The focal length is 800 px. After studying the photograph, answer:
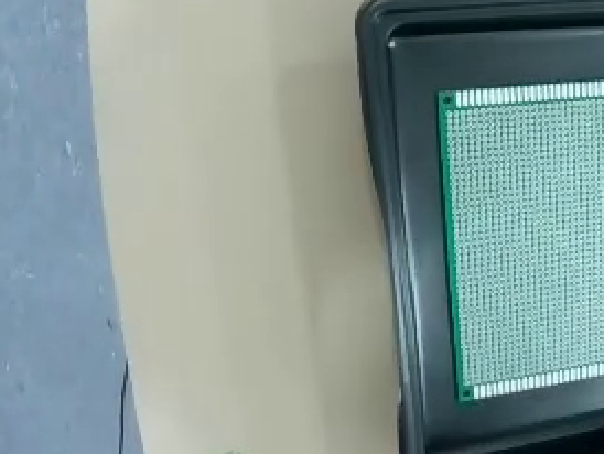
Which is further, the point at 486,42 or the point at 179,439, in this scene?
the point at 179,439

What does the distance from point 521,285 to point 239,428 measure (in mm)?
119

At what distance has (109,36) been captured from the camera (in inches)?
10.23

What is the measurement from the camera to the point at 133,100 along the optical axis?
265mm

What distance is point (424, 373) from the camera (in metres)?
0.293

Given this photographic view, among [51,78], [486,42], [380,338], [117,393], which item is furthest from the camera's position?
[117,393]

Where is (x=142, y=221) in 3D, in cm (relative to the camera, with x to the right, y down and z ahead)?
(-5.6, -0.2, 27.4)

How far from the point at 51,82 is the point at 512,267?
97.4 centimetres

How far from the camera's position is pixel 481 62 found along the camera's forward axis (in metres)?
0.267

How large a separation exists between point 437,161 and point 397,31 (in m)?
0.051

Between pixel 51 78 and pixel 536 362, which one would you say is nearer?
pixel 536 362

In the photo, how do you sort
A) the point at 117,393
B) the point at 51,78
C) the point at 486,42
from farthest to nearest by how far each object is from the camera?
the point at 117,393 > the point at 51,78 > the point at 486,42

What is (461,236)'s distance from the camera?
0.282 m

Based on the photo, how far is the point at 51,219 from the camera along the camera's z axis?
116.5 centimetres

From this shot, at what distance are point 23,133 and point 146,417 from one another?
94.0 centimetres

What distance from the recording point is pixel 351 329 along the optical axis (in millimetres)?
290

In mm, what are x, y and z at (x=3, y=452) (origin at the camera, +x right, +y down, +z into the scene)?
(-514, 371, 1245)

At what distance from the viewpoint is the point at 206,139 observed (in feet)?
0.887

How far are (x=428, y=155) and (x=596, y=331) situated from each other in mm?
99

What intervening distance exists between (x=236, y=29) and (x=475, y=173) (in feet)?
0.319

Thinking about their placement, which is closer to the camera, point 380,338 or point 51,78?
point 380,338

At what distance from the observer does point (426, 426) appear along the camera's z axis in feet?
0.979

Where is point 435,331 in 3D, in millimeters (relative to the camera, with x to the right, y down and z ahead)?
(49, 39, 290)
